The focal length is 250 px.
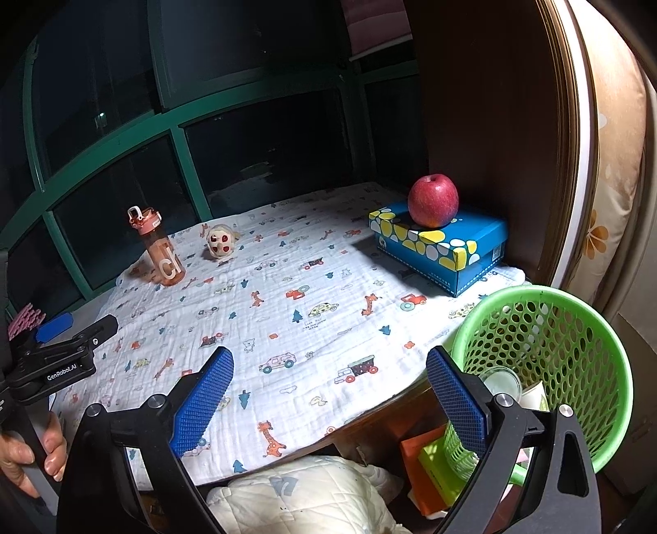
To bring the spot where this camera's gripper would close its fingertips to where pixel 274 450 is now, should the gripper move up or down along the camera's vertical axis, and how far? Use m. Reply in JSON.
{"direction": "down", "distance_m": 0.150}

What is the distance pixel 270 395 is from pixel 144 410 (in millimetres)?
248

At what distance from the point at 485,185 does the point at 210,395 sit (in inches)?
19.01

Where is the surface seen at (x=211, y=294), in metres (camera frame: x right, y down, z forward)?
(-0.255, 0.032, 0.513)

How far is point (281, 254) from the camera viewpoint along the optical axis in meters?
0.591

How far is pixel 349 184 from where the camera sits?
92.7cm

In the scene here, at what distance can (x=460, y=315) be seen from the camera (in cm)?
32.3

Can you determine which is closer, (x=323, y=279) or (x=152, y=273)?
(x=323, y=279)

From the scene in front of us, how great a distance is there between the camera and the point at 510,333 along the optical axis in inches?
11.81

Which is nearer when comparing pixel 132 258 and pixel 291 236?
pixel 291 236

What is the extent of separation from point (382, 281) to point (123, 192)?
854mm

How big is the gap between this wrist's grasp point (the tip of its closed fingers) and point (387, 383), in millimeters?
179

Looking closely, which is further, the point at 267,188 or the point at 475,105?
the point at 267,188

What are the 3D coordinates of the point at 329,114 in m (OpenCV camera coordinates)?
(0.007, -0.589, 0.764)

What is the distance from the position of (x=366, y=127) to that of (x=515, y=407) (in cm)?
97.4

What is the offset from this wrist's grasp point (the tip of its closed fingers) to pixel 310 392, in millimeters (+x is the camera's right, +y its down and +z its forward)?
(-23, 100, 156)

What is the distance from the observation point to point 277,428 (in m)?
0.249

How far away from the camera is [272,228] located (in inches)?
29.19

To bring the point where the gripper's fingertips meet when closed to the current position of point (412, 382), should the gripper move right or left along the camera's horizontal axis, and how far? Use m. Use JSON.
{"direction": "right", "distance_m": 0.097}

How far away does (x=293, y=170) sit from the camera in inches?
32.60

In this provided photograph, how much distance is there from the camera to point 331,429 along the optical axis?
239 millimetres

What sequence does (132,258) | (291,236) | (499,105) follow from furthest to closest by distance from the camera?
(132,258) > (291,236) > (499,105)

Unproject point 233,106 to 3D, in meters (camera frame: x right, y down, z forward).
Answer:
(-0.298, -0.543, 0.615)

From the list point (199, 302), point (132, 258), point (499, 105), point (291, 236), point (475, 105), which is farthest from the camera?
point (132, 258)

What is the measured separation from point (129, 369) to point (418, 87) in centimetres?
97.2

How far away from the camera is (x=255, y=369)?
332 mm

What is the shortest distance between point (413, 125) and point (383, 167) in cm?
24.9
